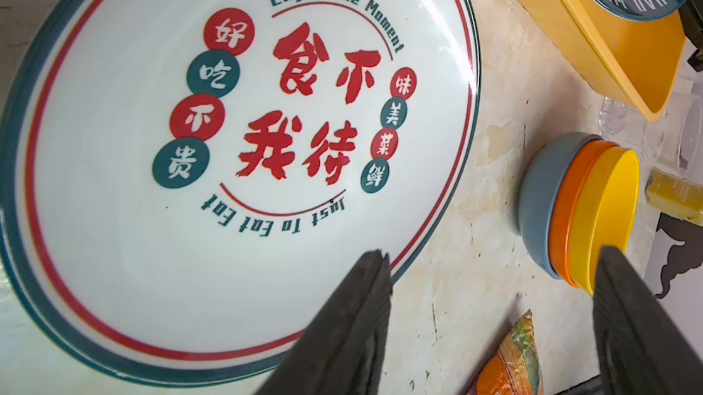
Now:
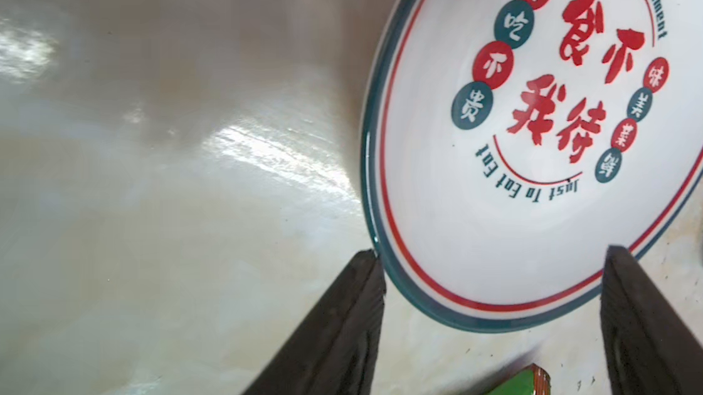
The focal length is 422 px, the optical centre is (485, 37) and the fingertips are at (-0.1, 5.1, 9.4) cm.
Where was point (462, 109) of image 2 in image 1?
[169, 169]
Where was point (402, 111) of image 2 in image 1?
[61, 193]
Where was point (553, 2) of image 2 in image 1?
[258, 44]
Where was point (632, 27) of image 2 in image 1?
[362, 48]
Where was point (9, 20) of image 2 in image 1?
out of view
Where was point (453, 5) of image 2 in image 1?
[114, 73]
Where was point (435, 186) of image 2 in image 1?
[148, 255]
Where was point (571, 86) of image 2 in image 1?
[306, 115]
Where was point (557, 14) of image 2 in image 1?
[266, 54]
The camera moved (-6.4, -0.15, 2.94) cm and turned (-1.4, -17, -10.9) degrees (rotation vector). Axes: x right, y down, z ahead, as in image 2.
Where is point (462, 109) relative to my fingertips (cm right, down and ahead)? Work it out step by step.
In image 1: (169, 169)
Lens distortion: small
Corrected for the turn = (169, 169) rotated by (1.4, 17, 10.9) degrees = (319, 97)
Parallax in x = 319 − 462 = -143 px
Pixels from centre = 319 − 485 = -166 px
Depth = (focal length × move right − pixels from centre × move ahead) ÷ parallax = (422 × (-6.4) − (-166) × 2.94) ÷ (-143) = (-2700.8 − (-488.04)) ÷ (-143) = -2212.76 ÷ (-143) = 15.5 cm
Right of the camera ≈ -0.8 cm
Down from the camera ≈ 2.5 cm
Offset = (right, down, depth) − fingertips = (-0.8, 2.5, 15.5) − (-0.1, 5.1, 9.4) = (-0.7, -2.6, 6.1) cm
If I closed now, would that point be between the fingertips? no
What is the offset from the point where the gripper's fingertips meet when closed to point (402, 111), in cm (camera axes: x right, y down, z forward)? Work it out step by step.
In image 1: (61, 193)
Lens distortion: small
Corrected for the turn = (61, 193) rotated by (1.4, 17, 10.9) degrees = (246, 96)
Parallax in x = 246 − 402 = -156 px
Pixels from centre = 246 − 485 = -239 px
Depth = (focal length × move right − pixels from centre × move ahead) ÷ parallax = (422 × (-6.4) − (-239) × 2.94) ÷ (-156) = (-2700.8 − (-702.66)) ÷ (-156) = -1998.14 ÷ (-156) = 12.8 cm
Right of the camera = (x − centre x) × depth ÷ focal length = (402 − 485) × 12.8 ÷ 422 = -2.5 cm
Down from the camera = (y − centre y) × depth ÷ focal length = (111 − 37) × 12.8 ÷ 422 = 2.2 cm
Offset = (right, down, depth) − fingertips = (-2.5, 2.2, 12.8) − (-0.1, 5.1, 9.4) = (-2.4, -2.9, 3.4) cm
If I closed now, would that point be between the fingertips? no
